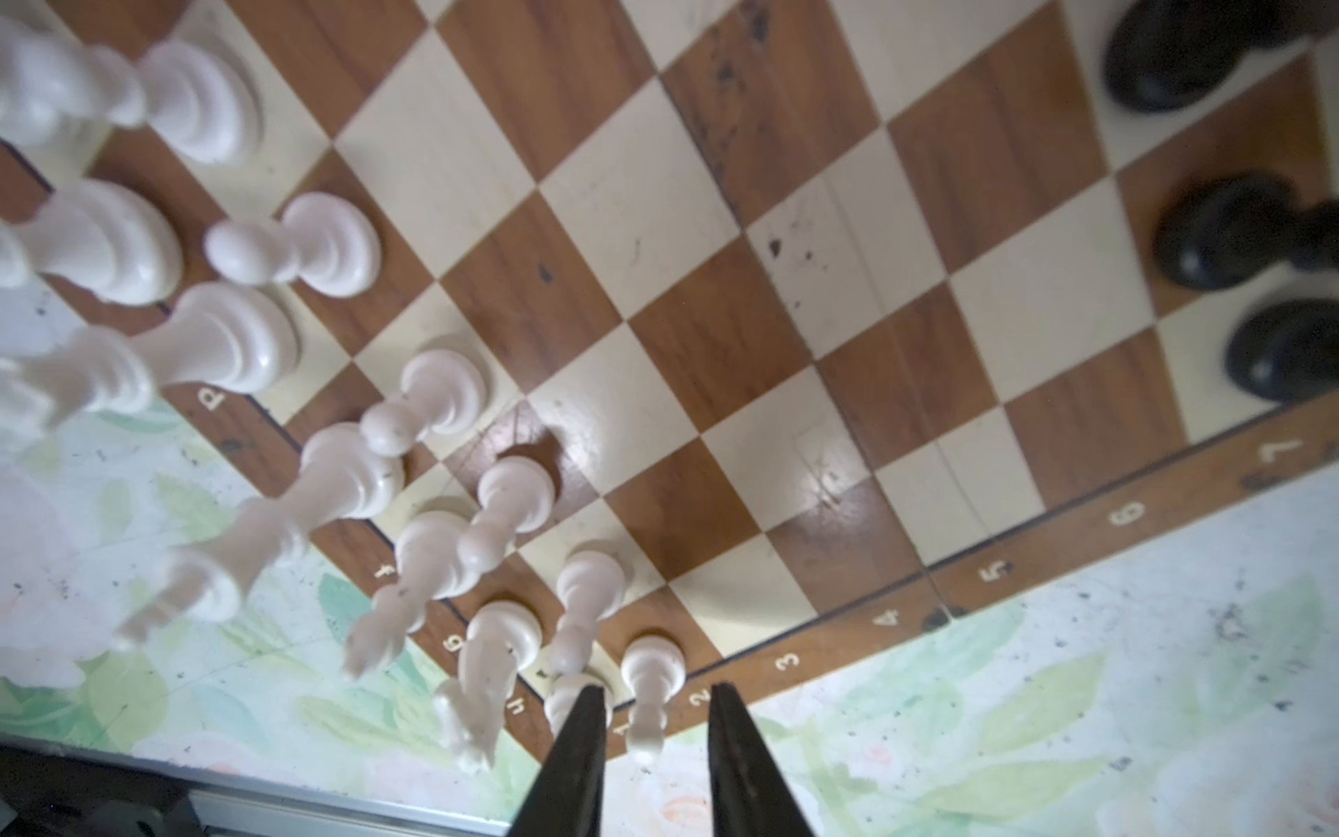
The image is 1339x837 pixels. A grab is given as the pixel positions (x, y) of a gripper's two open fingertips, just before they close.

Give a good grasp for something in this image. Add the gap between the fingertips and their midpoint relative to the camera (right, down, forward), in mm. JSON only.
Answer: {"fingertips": [[267, 152], [372, 322]], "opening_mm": 28, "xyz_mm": [-57, -32, 81]}

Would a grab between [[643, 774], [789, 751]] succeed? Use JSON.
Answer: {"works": false, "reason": "misses"}

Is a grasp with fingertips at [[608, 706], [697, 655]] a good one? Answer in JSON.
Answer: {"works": true}

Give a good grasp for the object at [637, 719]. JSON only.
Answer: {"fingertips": [[623, 638], [679, 720]]}

